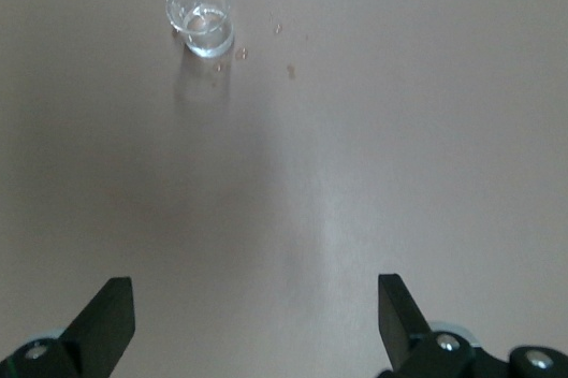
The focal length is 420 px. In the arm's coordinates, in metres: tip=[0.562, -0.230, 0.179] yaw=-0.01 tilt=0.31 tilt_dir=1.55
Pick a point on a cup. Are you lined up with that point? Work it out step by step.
Cup: at (198, 4)
Spot straight below the gripper: (269, 242)
Offset right in the image ≈ -0.065 m
Offset up in the image ≈ 0.216 m
Image right, in the arm's axes = (cos(yaw), sin(yaw)) = (cos(-0.01), sin(-0.01)) = (1.000, -0.010)
Image up, in the arm's axes = (-sin(yaw), cos(yaw)) = (0.010, 1.000)
Move = offset right × image right + offset up × image up = -0.065 × (1.000, -0.010) + 0.216 × (0.010, 1.000) = (-0.063, 0.217) m
New position = tip + move = (0.562, -0.230) + (-0.063, 0.217) = (0.499, -0.013) m
Distance to move = √((-0.063)² + 0.217²) = 0.226 m
Lined up (within 0.02 m)? 0.226 ≥ 0.02, so no
